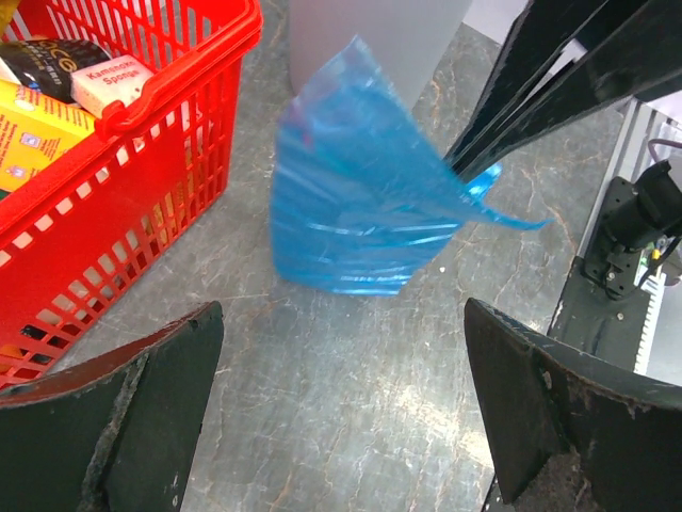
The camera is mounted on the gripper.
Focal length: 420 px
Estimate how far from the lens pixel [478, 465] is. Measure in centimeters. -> Around 43.6 cm
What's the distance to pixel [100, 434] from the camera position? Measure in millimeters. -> Around 76 mm
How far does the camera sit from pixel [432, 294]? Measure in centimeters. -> Around 50.7 cm
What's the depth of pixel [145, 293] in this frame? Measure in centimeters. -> Around 44.5 cm
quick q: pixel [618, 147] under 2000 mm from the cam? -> Yes
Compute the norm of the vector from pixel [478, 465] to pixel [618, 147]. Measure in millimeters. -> Around 560 mm
